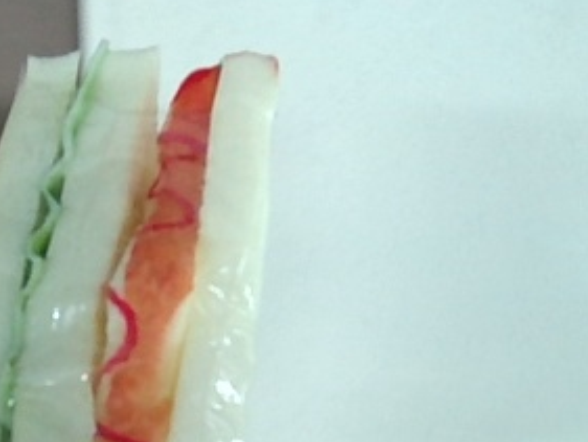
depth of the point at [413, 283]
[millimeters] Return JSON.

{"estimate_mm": 363}

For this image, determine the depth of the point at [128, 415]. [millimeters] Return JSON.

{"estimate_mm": 107}

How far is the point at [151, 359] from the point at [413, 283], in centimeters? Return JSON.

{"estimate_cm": 26.2}

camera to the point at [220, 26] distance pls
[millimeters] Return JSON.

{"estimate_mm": 325}

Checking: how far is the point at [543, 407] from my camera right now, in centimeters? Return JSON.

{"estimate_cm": 38.8}

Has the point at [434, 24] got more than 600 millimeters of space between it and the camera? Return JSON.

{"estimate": false}

